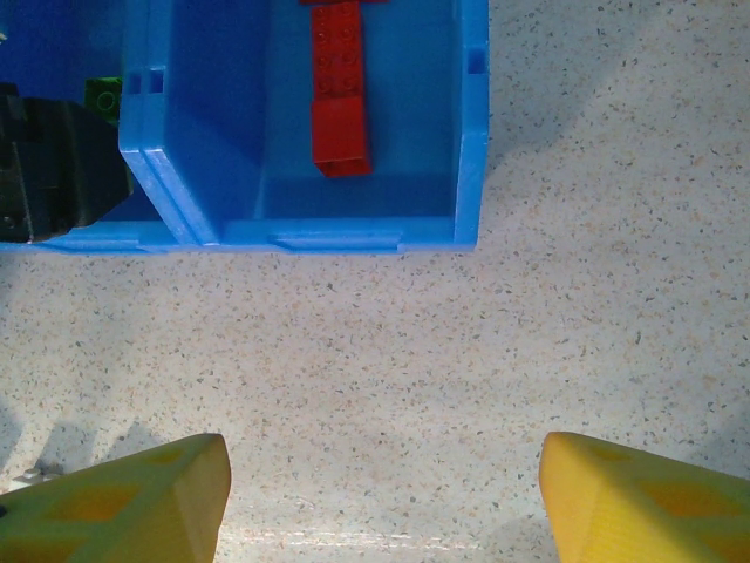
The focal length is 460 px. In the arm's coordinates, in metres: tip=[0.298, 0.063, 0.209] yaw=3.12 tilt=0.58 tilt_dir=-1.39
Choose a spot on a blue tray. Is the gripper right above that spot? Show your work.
Blue tray: at (217, 70)
Spot straight below the gripper: (424, 373)
Error right in the picture ≈ -0.104 m
Error up in the picture ≈ 0.166 m
Picture right, in the arm's axes = (cos(yaw), sin(yaw)) = (cos(3.12), sin(3.12)) = (-1.000, 0.022)
Picture up, in the arm's axes = (-sin(yaw), cos(yaw)) = (-0.022, -1.000)
Move = error right × picture right + error up × picture up = -0.104 × (-1.000, 0.022) + 0.166 × (-0.022, -1.000) = (0.100, -0.168) m
New position = tip + move = (0.298, 0.063) + (0.100, -0.168) = (0.398, -0.105) m
Distance to move = √(0.100² + (-0.168)²) = 0.196 m
Lined up (within 0.02 m)? 0.196 ≥ 0.02, so no
